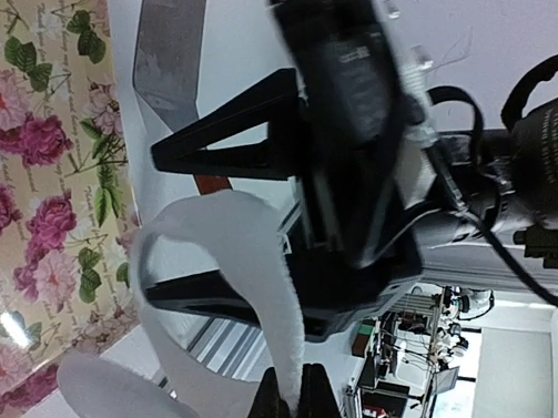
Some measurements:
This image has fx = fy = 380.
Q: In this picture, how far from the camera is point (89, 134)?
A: 214 millimeters.
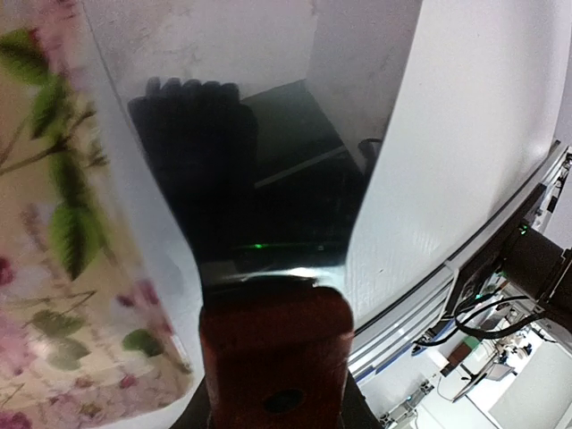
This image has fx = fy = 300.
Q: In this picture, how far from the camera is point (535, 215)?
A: 283 millimeters.
